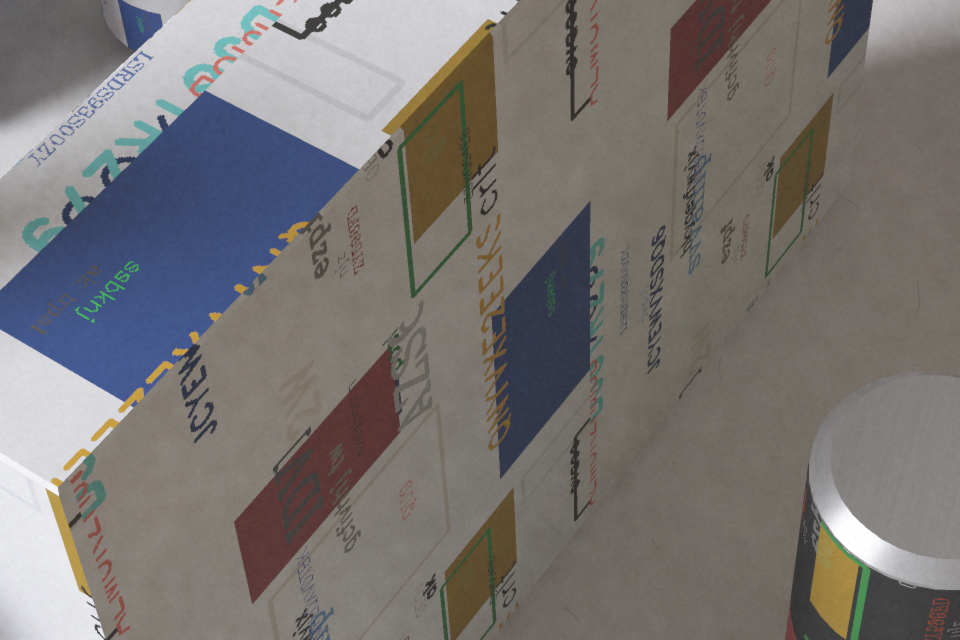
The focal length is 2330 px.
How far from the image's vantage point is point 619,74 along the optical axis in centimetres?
50.5

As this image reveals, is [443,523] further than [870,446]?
Yes

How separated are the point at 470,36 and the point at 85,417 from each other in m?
0.108

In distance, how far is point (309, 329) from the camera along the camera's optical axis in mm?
433

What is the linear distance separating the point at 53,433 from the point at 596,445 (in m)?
0.238

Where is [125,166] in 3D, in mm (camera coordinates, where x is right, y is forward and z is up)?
(-65, 425, 28)

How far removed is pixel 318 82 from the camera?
1.432ft

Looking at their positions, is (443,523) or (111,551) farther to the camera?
(443,523)

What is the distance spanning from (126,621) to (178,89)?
99 mm

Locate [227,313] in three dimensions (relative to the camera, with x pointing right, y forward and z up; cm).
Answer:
(-4.4, 40.4, 0.1)

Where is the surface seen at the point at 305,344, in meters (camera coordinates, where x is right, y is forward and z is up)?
(-0.033, 0.434, -0.005)

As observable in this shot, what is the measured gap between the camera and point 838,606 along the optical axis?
48.2 centimetres

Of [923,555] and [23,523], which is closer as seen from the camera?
[23,523]

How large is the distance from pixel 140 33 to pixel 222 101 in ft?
0.972

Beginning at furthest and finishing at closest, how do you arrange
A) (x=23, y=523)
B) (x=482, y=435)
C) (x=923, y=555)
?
(x=482, y=435) > (x=923, y=555) > (x=23, y=523)

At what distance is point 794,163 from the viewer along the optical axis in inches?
25.18

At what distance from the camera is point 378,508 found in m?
0.499

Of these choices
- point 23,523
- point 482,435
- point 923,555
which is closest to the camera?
point 23,523

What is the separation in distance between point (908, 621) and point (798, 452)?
0.167m

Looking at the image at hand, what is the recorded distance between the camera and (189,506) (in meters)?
0.424

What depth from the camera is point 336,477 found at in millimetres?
473

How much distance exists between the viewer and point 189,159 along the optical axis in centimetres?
42.6
